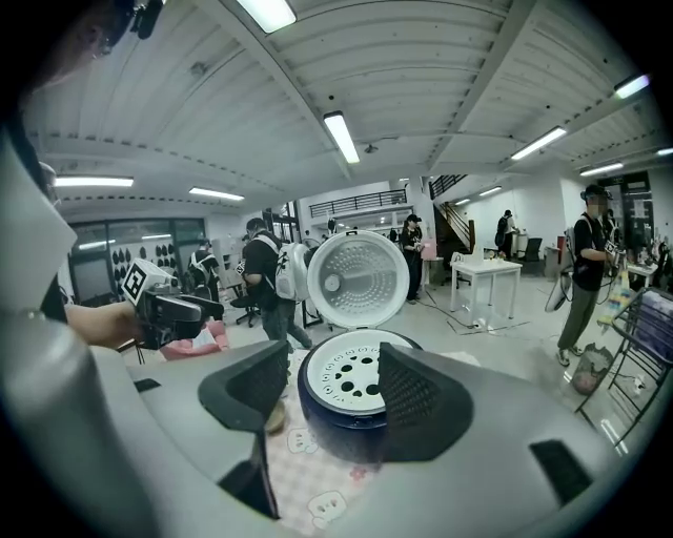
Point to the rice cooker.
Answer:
[337,427]

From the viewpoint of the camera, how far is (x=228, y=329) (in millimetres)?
2460

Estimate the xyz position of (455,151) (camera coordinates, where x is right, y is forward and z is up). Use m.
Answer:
(2.363, 2.280, 2.287)

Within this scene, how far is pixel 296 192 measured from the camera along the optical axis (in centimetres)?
406.8

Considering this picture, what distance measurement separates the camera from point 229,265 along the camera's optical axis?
385.4cm

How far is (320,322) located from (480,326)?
2.277 metres

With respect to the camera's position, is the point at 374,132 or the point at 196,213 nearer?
the point at 374,132

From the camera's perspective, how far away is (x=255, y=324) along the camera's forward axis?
2.605m

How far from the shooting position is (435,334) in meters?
1.688

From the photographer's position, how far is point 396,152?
264.1 centimetres

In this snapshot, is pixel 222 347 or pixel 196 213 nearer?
pixel 222 347

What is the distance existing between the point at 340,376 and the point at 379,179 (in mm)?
4055

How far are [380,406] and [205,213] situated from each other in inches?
205.73

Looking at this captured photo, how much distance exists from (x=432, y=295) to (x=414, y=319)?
38.37 inches

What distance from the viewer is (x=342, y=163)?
267.6 centimetres

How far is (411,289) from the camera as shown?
2.730 m

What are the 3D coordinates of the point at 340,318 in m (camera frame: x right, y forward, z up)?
(0.012, 0.433, -0.144)
